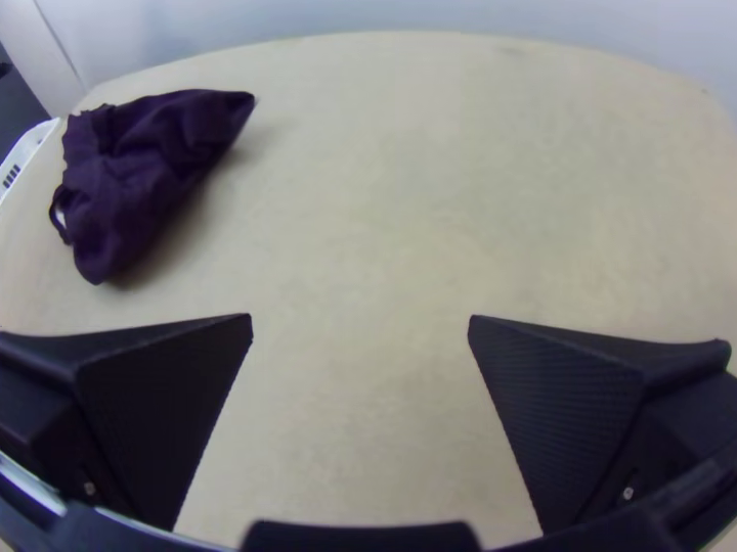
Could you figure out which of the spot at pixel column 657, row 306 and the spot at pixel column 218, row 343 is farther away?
The spot at pixel column 657, row 306.
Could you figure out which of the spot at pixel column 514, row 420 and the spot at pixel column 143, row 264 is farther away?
The spot at pixel column 143, row 264.
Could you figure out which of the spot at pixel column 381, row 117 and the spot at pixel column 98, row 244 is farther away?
The spot at pixel column 381, row 117.
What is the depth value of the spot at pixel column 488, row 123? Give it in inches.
Roughly 10.4 in.
